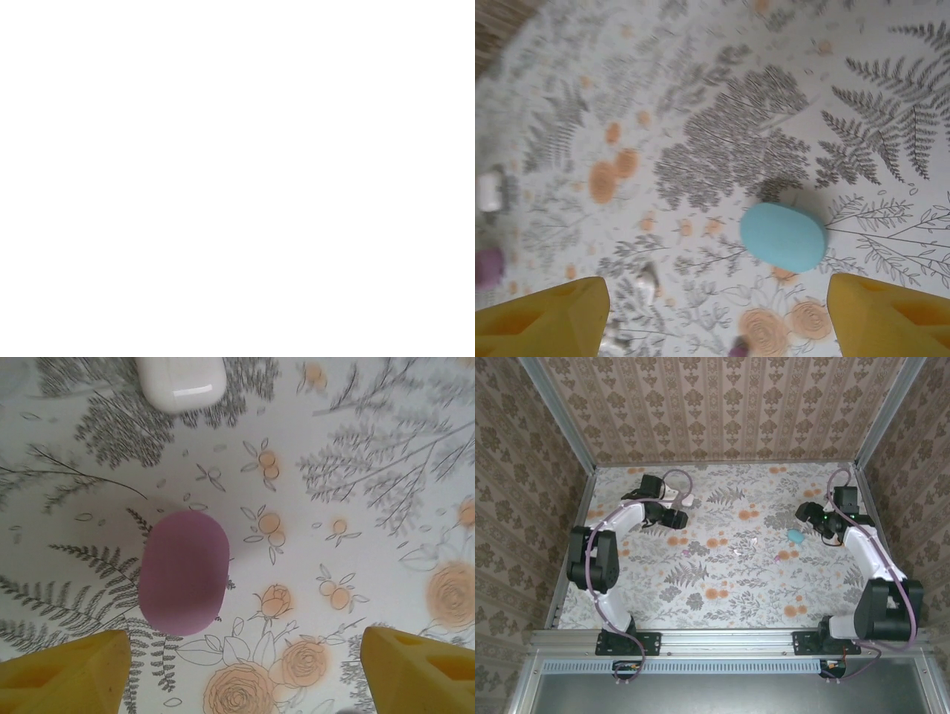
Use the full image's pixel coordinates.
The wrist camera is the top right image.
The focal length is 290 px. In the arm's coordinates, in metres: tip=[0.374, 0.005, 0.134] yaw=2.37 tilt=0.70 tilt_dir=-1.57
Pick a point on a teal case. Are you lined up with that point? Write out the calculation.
Teal case: pixel (783, 236)
Where the gripper would land if lowered vertically: (799, 238)
Gap right in the picture ≈ -0.011 m
Gap up in the picture ≈ 0.001 m
Picture right, in the arm's axes = (cos(yaw), sin(yaw)) = (cos(2.37), sin(2.37)) = (-0.717, 0.697)
Picture up, in the arm's axes = (-sin(yaw), cos(yaw)) = (-0.697, -0.717)
Move = gap right × picture right + gap up × picture up = -0.011 × (-0.717, 0.697) + 0.001 × (-0.697, -0.717) = (0.007, -0.008) m
New position = tip + move = (0.374, 0.005) + (0.007, -0.008) = (0.381, -0.003) m
Distance to move = √(0.007² + (-0.008)²) = 0.011 m
Lined up (within 0.02 m)? 0.011 < 0.02, so yes
